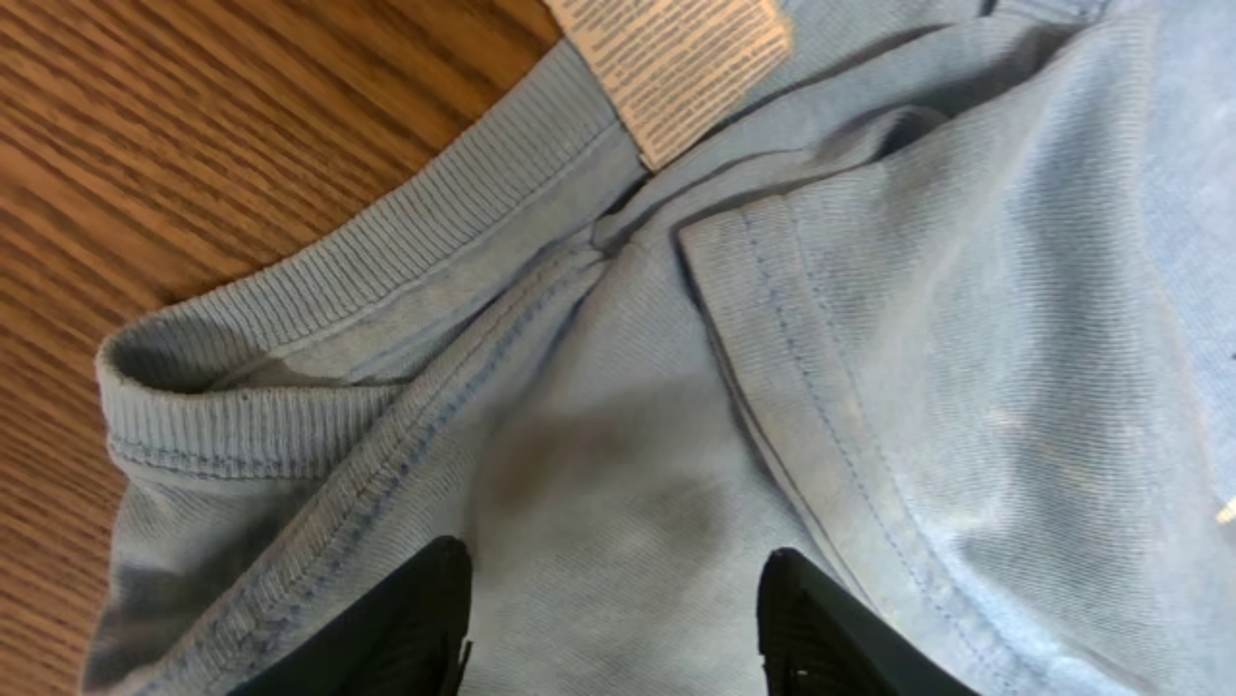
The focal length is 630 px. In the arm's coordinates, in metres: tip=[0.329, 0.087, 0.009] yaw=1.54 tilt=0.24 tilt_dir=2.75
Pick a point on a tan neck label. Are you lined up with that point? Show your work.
Tan neck label: at (680, 55)
Spot straight below the gripper: (607, 520)
Offset right in the picture ≈ 0.011 m
Offset up in the picture ≈ 0.077 m
Picture right, in the arm's axes = (cos(yaw), sin(yaw)) = (cos(1.54), sin(1.54)) = (0.031, 1.000)
Picture up, in the arm's axes = (-sin(yaw), cos(yaw)) = (-1.000, 0.031)
Move = offset right × picture right + offset up × picture up = 0.011 × (0.031, 1.000) + 0.077 × (-1.000, 0.031) = (-0.077, 0.013) m
New position = tip + move = (0.329, 0.087) + (-0.077, 0.013) = (0.252, 0.100) m
Length of the move = √((-0.077)² + 0.013²) = 0.078 m
Lined up (within 0.02 m)? 0.078 ≥ 0.02, so no
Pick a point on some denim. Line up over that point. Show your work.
Denim: at (846, 345)
Spot straight below the gripper: (607, 520)
Offset right in the picture ≈ 0.040 m
Offset up in the picture ≈ 0.032 m
Picture right, in the arm's axes = (cos(yaw), sin(yaw)) = (cos(1.54), sin(1.54)) = (0.031, 1.000)
Picture up, in the arm's axes = (-sin(yaw), cos(yaw)) = (-1.000, 0.031)
Move = offset right × picture right + offset up × picture up = 0.040 × (0.031, 1.000) + 0.032 × (-1.000, 0.031) = (-0.031, 0.041) m
New position = tip + move = (0.329, 0.087) + (-0.031, 0.041) = (0.298, 0.128) m
Length of the move = √((-0.031)² + 0.041²) = 0.051 m
Lined up already (within 0.02 m)? 0.051 ≥ 0.02, so no
